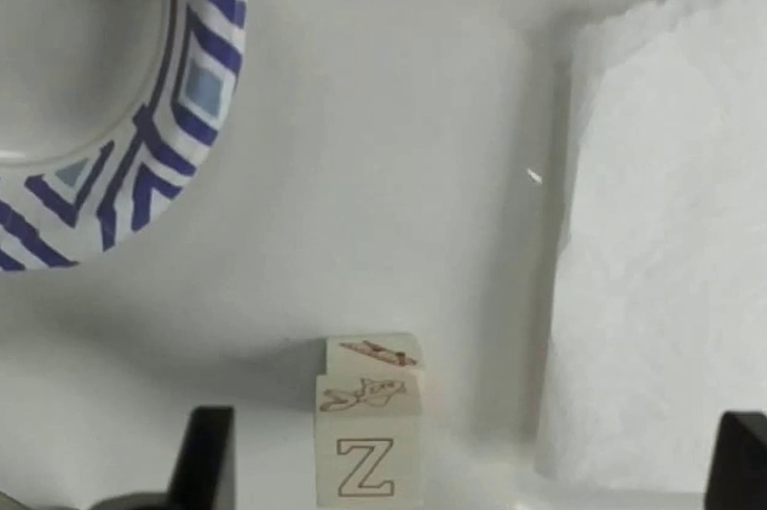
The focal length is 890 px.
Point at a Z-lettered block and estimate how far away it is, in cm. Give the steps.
Location: (369, 404)
Opposite edges: (315, 439), (419, 437)
Size in pixels = sqrt((419 - 315)^2 + (439 - 437)^2) = 104 px
True size ≈ 3.3 cm
Distance = focal length * true size / size in pixels = 890 * 3.3 / 104 = 28.2 cm
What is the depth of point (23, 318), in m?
0.298
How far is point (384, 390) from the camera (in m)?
0.272
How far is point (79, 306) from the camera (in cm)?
29.6
